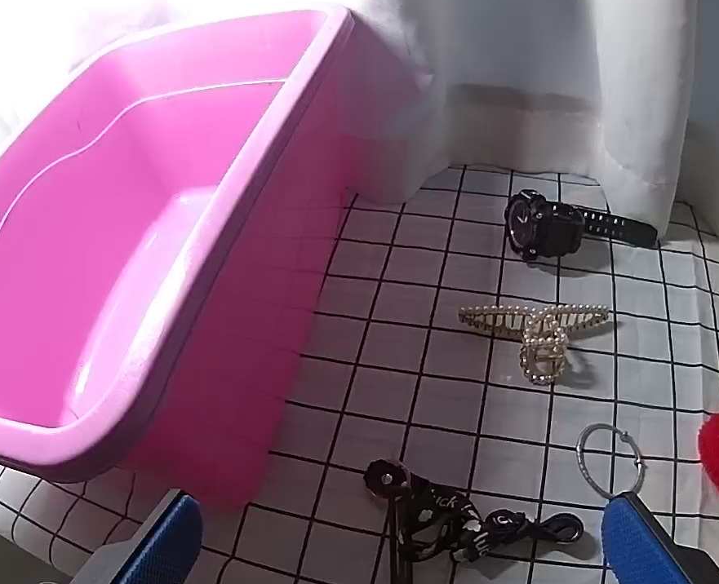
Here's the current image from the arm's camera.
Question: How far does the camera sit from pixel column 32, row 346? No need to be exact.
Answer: The depth is 35 centimetres.

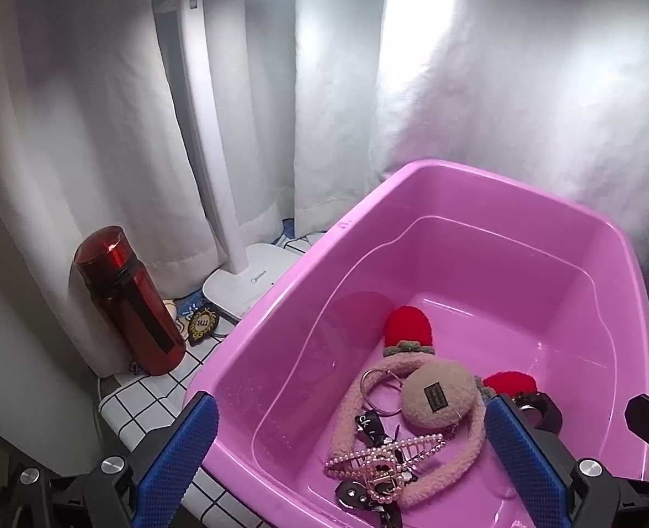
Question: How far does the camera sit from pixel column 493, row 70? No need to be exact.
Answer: The depth is 30 centimetres.

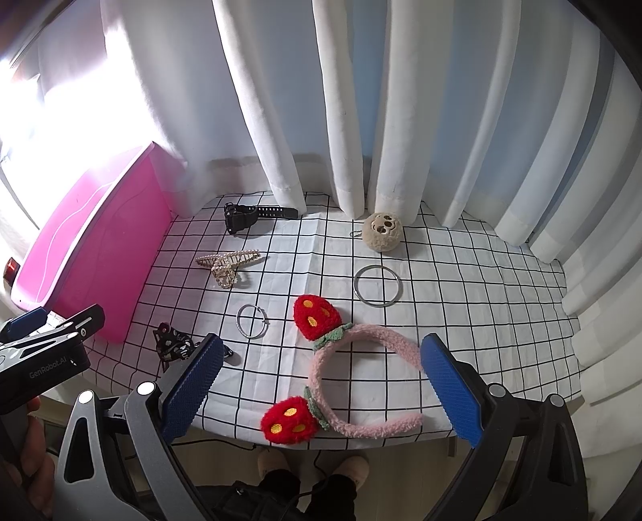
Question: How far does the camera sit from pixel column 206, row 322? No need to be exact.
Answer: The depth is 34 centimetres.

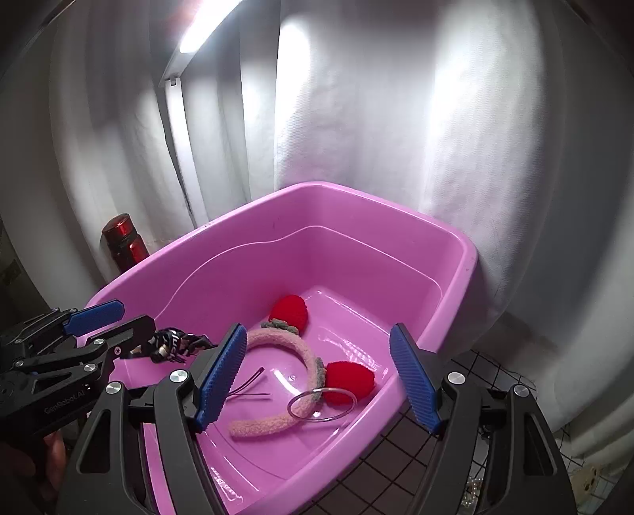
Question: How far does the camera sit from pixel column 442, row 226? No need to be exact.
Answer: The depth is 24 centimetres.

